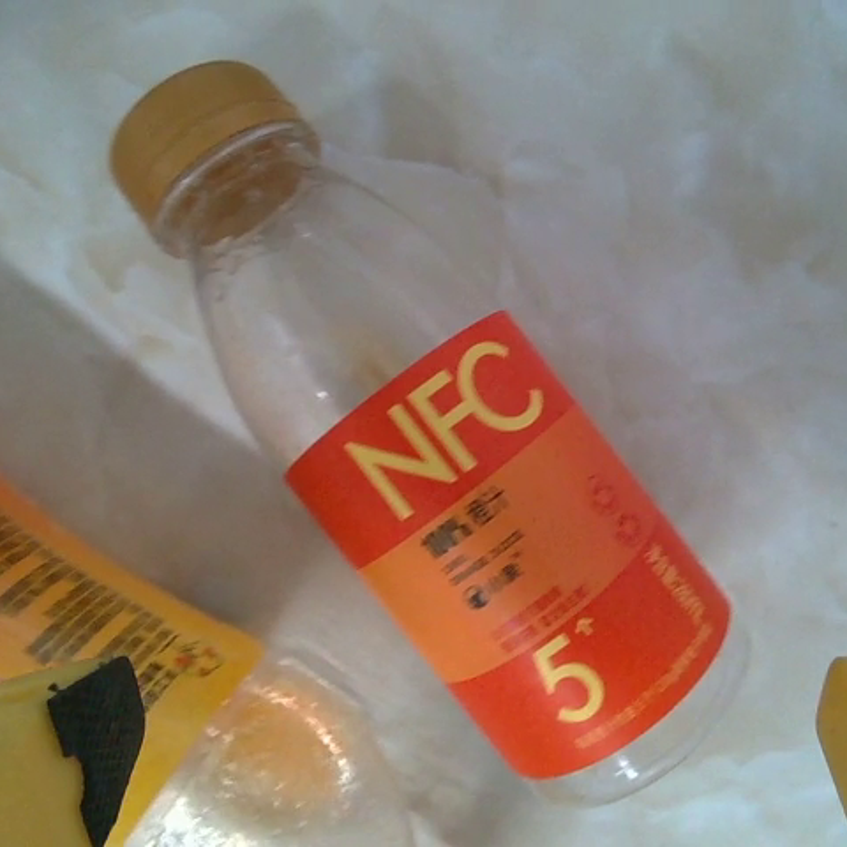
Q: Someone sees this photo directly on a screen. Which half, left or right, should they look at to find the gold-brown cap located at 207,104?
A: left
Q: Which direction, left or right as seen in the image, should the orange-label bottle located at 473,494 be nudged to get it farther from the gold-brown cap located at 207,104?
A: right
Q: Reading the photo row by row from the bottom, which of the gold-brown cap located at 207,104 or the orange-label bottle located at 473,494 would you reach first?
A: the orange-label bottle
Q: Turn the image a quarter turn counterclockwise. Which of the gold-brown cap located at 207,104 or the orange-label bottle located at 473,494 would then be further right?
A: the orange-label bottle
